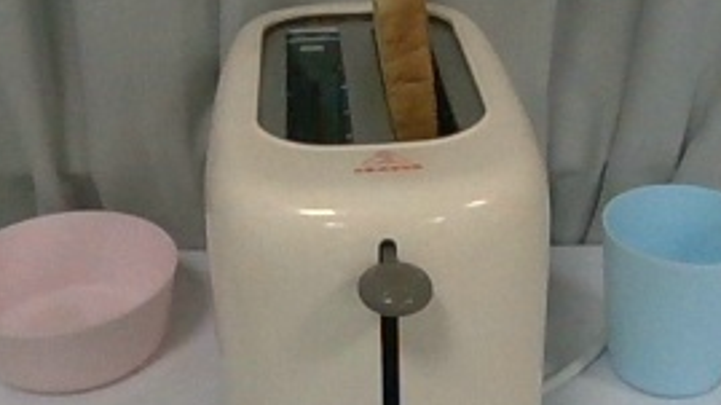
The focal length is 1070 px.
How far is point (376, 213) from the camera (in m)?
0.36
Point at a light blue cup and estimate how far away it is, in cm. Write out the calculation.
Location: (660, 347)
Edges: (687, 186), (687, 395)
Size in the image = 395 − 186 = 209 px
Real size ≈ 10.1 cm
Depth = focal length × real size / size in the image = 1070 × 10.1 / 209 = 51.7 cm
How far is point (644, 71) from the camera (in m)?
0.55
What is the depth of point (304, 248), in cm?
36.3
